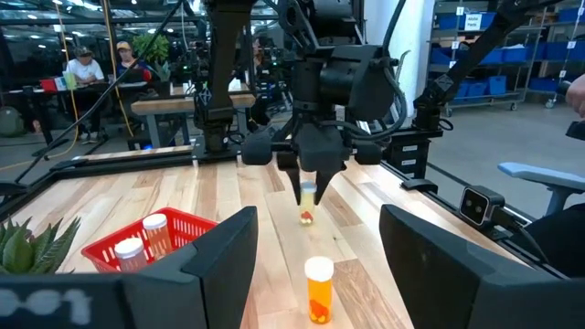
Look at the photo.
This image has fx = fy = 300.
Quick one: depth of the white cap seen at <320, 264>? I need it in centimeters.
Roughly 27.4 centimeters from the viewpoint.
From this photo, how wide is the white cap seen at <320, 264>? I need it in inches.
About 1.0 inches, judging by the image.
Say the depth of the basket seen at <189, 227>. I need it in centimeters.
38.4 centimeters, roughly.
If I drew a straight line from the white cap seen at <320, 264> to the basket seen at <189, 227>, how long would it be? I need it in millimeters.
I'd say 195 millimeters.
